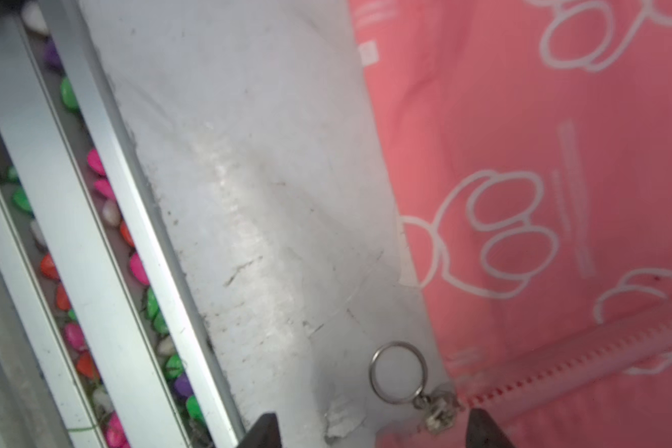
Which direction, right or left, in the image should the zipper teeth located at (x=653, y=328) be carried to place it onto the metal zipper slider located at (x=439, y=412)?
a: left b: right
Answer:
a
If I want to set a napkin beside the metal zipper slider located at (x=439, y=412) on the side facing the jacket located at (x=626, y=175), which side of the metal zipper slider located at (x=439, y=412) is that in the image, left or right?
a: left b: right
Answer:
b
Pulling a string tight with the zipper teeth located at (x=653, y=328) as the anchor and the bead-filled rail located at (x=100, y=233) as the far end, which way does it stretch in the image, right or left?
a: right b: left
Answer:
b
Reading this image like a line of Arabic text, which would you reach first, the bead-filled rail located at (x=100, y=233) or the jacket located at (x=626, y=175)?
a: the jacket b: the bead-filled rail
Answer:
a
